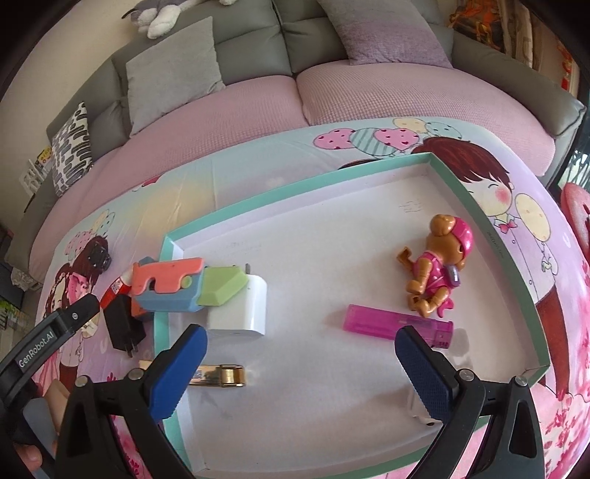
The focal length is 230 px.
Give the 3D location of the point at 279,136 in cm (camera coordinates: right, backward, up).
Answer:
(-3.0, -30.3, 18.6)

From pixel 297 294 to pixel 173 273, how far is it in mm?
97

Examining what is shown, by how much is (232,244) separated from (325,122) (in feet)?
0.996

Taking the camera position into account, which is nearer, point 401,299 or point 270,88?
point 401,299

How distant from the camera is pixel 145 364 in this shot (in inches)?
4.65

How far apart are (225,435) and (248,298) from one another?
0.369ft

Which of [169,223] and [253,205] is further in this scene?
[169,223]

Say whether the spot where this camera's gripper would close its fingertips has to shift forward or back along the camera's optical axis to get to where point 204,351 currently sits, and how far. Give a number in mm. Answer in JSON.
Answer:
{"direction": "back", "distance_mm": 28}

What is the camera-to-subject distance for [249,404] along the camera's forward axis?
0.456 ft

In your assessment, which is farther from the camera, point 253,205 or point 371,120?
point 371,120

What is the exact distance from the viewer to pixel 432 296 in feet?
0.434

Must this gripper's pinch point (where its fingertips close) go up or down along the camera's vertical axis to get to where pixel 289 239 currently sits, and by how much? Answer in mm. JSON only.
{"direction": "up", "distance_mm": 55}

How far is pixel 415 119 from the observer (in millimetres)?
271

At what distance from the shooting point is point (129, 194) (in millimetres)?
335

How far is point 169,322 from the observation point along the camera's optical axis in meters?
0.172

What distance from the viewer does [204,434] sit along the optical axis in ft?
0.426

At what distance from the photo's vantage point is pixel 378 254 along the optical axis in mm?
176

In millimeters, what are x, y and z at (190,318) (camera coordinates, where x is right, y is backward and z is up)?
(-97, -182, -52)

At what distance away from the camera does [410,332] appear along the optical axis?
0.303 feet

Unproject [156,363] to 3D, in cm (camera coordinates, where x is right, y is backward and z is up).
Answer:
(-5.6, -7.0, -4.1)

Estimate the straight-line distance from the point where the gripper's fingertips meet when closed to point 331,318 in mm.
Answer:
38

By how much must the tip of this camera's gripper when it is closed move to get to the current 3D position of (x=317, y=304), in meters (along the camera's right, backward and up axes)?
(0.013, -0.038, 0.004)

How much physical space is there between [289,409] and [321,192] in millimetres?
184

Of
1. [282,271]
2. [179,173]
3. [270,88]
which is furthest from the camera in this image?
[270,88]

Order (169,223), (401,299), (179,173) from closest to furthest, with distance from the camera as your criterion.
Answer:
1. (401,299)
2. (169,223)
3. (179,173)

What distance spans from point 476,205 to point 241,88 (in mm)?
686

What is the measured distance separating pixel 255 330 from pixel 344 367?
0.066 meters
